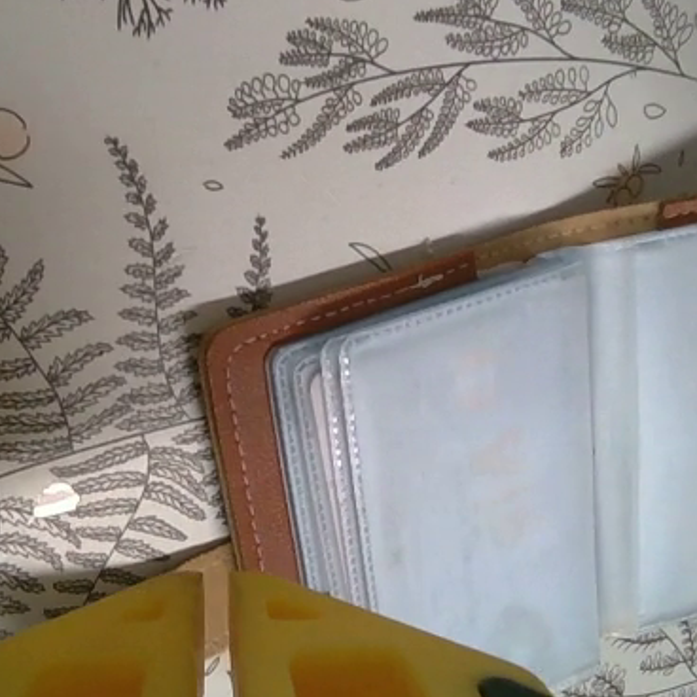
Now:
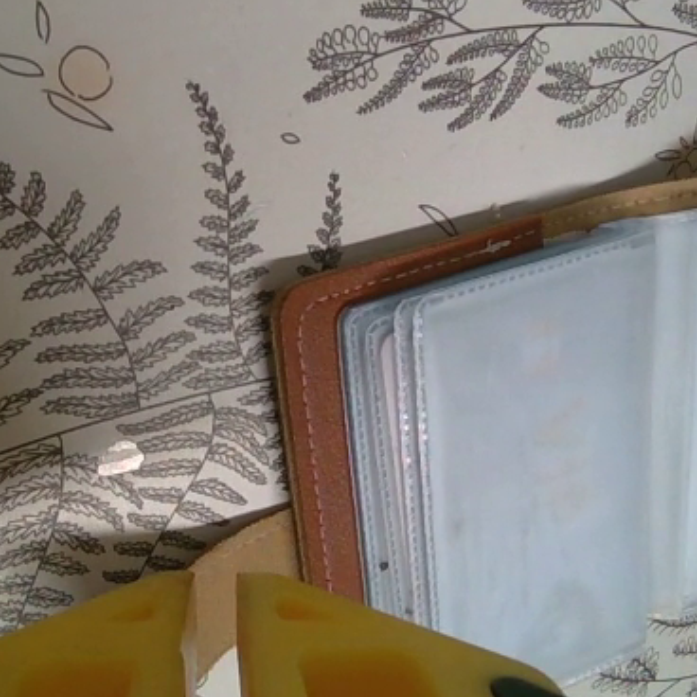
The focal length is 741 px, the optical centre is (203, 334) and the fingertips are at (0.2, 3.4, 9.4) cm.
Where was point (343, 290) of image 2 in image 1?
[271, 331]
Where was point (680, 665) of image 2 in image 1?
[648, 681]
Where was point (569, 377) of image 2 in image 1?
[504, 408]
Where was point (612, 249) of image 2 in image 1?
[542, 281]
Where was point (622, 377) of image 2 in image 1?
[561, 406]
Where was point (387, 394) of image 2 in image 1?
[319, 431]
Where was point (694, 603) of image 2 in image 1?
[650, 621]
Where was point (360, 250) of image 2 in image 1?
[291, 290]
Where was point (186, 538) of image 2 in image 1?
[127, 575]
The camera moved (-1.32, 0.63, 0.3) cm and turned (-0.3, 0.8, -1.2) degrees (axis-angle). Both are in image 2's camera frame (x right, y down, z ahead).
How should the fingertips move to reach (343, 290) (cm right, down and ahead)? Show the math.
In image 1: (271, 331)
Lens distortion: small
Without the rotation = (271, 331) rotated by (0.3, -0.8, 1.2) degrees = (261, 328)
Parallax in x = 261 - 343 = -82 px
Pixels from centre = 261 - 203 = 58 px
Depth = (focal length · move right - pixels from centre · move ahead) / parallax = (741 · (-1.32) - 58 · 0.3) / (-82) = (-978.12 - 17.4) / (-82) = -995.52 / (-82) = 12.1 cm
Right of the camera = (x - centre x) · depth / focal length = (343 - 203) · 12.1 / 741 = 2.3 cm
Down from the camera = (y - centre y) · depth / focal length = (290 - 334) · 12.1 / 741 = -0.7 cm
Offset = (right, down, depth) - fingertips = (2.3, -0.7, 12.1) - (0.2, 3.4, 9.4) = (2.1, -4.1, 2.7) cm
Between the fingers? no
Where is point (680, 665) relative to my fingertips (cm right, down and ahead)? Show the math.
In image 1: (648, 681)
Lens distortion: small
Without the rotation = (648, 681) rotated by (0.3, -0.8, 1.2) degrees = (626, 683)
Parallax in x = 626 - 680 = -54 px
Pixels from centre = 626 - 203 = 423 px
Depth = (focal length · move right - pixels from centre · move ahead) / parallax = (741 · (-1.32) - 423 · 0.3) / (-54) = (-978.12 - 126.9) / (-54) = -1105.02 / (-54) = 20.5 cm
Right of the camera ≈ 13.4 cm
Down from the camera ≈ 9.3 cm
Offset = (right, down, depth) - fingertips = (13.4, 9.3, 20.5) - (0.2, 3.4, 9.4) = (13.2, 5.9, 11.1) cm
Between the fingers? no
